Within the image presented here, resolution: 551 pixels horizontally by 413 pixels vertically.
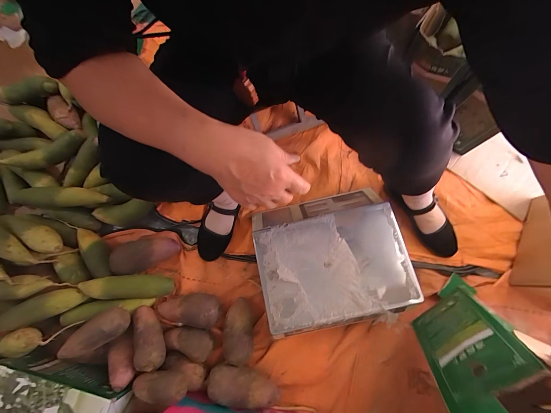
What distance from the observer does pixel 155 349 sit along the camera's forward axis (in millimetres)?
568

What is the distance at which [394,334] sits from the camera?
0.627 metres

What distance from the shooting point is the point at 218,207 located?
26.09 inches

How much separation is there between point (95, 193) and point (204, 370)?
0.528 metres

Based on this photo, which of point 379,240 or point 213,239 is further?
point 213,239

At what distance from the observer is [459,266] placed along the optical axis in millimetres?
655

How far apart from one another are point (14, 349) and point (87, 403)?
0.714ft

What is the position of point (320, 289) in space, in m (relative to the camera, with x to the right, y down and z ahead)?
(0.098, 0.182, 0.567)

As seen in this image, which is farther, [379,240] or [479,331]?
[379,240]

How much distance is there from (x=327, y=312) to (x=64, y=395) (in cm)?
55.5

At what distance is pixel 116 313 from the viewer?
0.580 meters

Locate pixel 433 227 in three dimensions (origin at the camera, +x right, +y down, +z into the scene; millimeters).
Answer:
(384, 52, 625)

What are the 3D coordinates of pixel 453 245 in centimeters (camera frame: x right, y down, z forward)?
(45.5, 9.9, 65.7)

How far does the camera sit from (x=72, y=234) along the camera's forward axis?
743 mm

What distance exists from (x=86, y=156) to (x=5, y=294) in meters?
0.388

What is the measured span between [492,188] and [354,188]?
1.262 feet

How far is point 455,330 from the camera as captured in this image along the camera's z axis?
0.467 m

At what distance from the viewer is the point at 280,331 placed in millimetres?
559

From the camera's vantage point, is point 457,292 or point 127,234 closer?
point 457,292

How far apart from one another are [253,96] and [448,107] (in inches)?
9.77

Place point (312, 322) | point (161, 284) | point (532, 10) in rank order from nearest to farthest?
point (532, 10) < point (312, 322) < point (161, 284)

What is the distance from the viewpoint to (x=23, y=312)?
588mm

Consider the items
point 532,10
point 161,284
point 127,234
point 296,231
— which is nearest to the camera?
point 532,10
